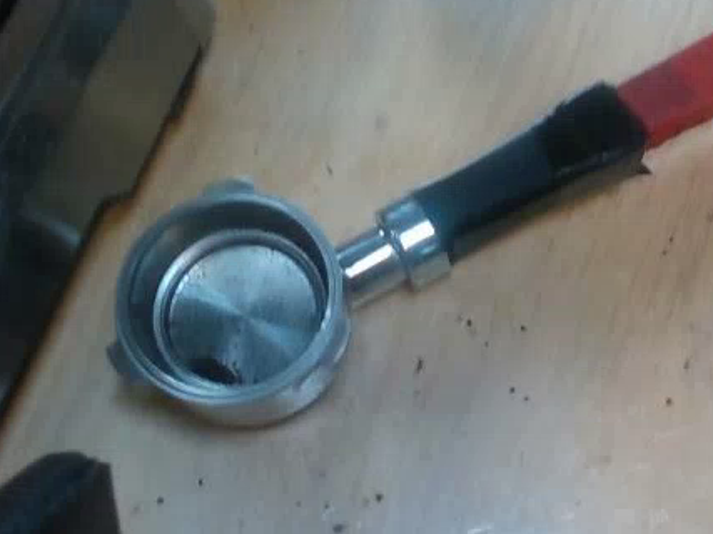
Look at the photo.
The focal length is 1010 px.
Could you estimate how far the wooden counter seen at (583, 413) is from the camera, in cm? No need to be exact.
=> 29 cm
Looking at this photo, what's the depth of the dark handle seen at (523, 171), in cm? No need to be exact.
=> 29 cm
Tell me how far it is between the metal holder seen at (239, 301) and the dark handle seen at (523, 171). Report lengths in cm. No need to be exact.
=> 9 cm
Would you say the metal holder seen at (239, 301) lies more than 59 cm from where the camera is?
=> nope
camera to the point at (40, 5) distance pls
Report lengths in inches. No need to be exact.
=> 11 in
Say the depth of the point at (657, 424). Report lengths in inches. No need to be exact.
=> 11 in
